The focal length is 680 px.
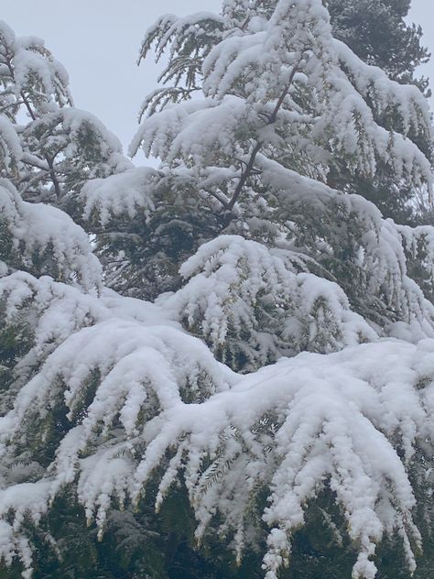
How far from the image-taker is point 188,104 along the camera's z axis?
3.83m

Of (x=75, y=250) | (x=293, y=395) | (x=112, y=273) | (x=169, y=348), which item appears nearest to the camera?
(x=293, y=395)

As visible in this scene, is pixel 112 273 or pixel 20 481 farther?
pixel 112 273

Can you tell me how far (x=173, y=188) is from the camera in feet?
11.2

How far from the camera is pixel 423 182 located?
3.49 metres

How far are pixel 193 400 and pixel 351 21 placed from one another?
1076 cm

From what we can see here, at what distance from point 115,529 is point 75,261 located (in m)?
1.15

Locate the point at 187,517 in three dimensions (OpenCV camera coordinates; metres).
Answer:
(-0.10, 0.74, 2.20)

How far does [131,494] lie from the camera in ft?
6.32

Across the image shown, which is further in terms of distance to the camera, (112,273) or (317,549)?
(112,273)

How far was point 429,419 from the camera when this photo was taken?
5.97ft

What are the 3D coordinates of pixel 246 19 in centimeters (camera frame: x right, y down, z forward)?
(21, -193, 485)

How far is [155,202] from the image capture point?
363cm

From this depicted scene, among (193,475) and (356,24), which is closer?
(193,475)

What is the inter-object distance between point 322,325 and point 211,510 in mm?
1175

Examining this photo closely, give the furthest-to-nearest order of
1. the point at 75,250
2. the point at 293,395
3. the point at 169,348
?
1. the point at 75,250
2. the point at 169,348
3. the point at 293,395

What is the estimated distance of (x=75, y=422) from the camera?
8.20ft

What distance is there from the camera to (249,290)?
2.82m

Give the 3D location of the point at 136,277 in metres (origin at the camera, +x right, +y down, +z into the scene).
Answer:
(-0.46, -0.07, 3.92)

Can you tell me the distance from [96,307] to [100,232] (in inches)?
52.8

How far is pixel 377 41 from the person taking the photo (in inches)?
457

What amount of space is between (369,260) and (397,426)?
181 centimetres

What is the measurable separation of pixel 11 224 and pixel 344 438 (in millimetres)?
1794
